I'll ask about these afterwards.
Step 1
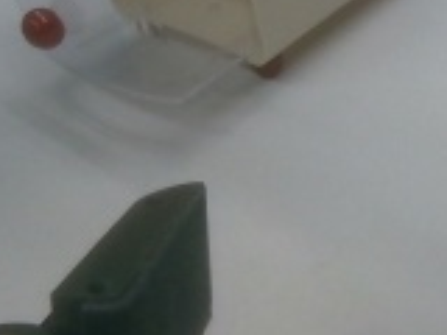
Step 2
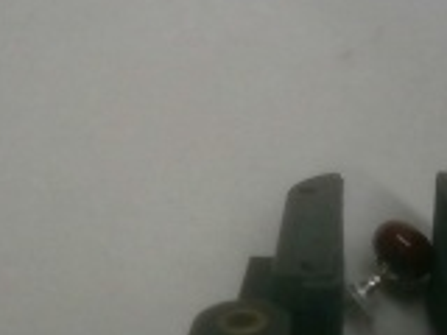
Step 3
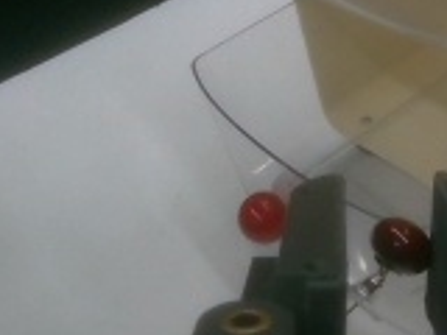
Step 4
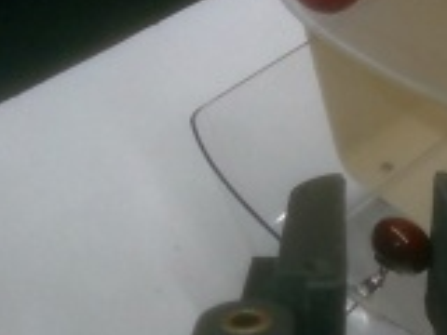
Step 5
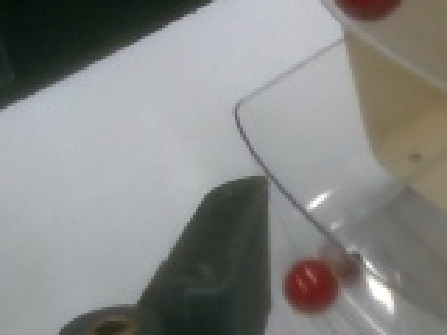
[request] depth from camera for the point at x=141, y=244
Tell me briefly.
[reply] Estimated at 290 millimetres.
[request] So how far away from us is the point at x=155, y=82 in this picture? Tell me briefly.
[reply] Somewhere near 377 millimetres.
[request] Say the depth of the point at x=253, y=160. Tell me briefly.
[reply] Close to 305 millimetres.
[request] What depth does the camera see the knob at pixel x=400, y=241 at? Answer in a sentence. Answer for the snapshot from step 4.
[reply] Its depth is about 82 millimetres.
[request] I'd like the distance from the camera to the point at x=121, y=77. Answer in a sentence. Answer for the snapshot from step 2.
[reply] That's 135 millimetres.
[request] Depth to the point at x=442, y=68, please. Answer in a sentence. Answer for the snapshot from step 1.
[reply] The point at x=442, y=68 sits about 284 millimetres away.
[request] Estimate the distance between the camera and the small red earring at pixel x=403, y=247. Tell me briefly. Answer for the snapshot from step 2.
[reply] Close to 83 millimetres.
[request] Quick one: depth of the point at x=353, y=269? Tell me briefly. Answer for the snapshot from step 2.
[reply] Maybe 105 millimetres.
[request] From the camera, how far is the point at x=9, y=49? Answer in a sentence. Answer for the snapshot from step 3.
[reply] It's about 435 millimetres away.
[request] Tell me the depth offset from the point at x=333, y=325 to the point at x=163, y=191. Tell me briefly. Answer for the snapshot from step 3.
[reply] Just about 231 millimetres.
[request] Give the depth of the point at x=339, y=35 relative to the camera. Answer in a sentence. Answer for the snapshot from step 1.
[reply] It's roughly 326 millimetres from the lens.
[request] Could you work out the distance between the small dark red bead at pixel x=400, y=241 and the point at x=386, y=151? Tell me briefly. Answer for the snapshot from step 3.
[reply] Just about 179 millimetres.
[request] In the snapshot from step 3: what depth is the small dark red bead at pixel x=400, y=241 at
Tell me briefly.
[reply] Depth: 83 millimetres.
